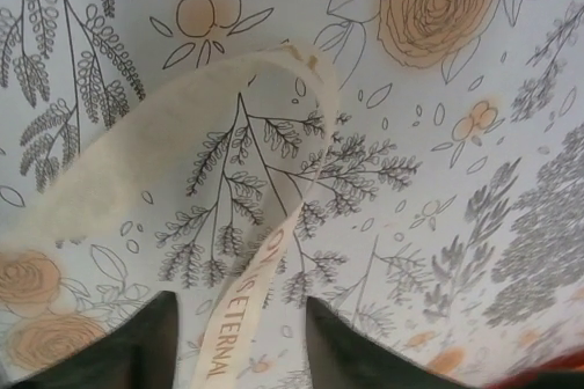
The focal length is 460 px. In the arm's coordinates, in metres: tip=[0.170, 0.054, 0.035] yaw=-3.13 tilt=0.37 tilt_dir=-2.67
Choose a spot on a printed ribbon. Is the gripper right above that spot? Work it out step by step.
Printed ribbon: pixel (218, 349)
Spot straight below the gripper: (214, 245)
Offset right in the picture ≈ -0.001 m
Offset up in the picture ≈ -0.068 m
Picture right, in the arm's axes = (cos(yaw), sin(yaw)) = (cos(-3.13), sin(-3.13)) = (-1.000, -0.012)
Picture up, in the arm's axes = (-sin(yaw), cos(yaw)) = (0.012, -1.000)
Move = offset right * picture right + offset up * picture up = -0.001 * (-1.000, -0.012) + (-0.068) * (0.012, -1.000) = (0.000, 0.068) m
Target = tip + move = (0.170, 0.054) + (0.000, 0.068) = (0.170, 0.122) m
Length of the move = sqrt(0.000^2 + 0.068^2) = 0.068 m
Lined up (within 0.02 m)? 0.068 >= 0.02, so no
